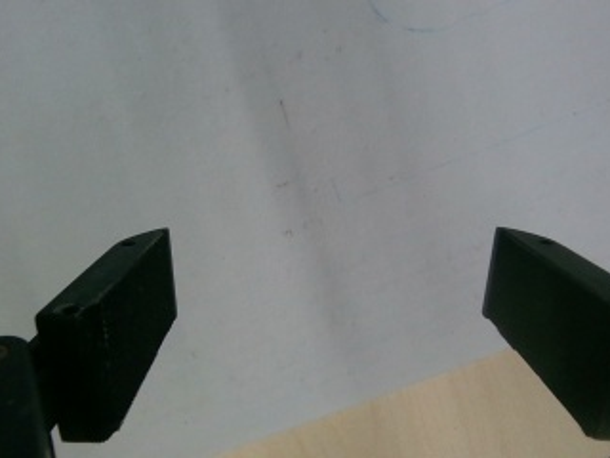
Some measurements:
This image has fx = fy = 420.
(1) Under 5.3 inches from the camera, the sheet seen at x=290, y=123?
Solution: no
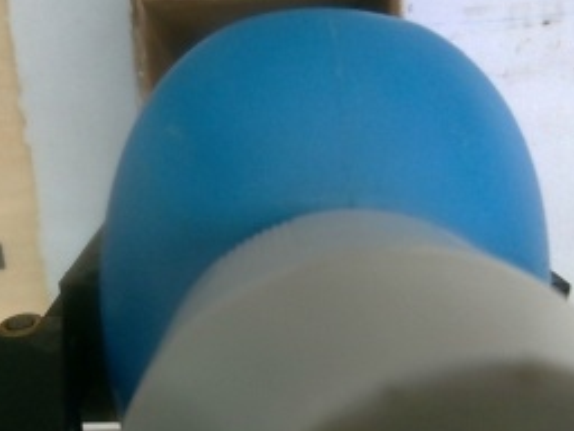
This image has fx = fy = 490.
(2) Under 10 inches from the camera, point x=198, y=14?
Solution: yes
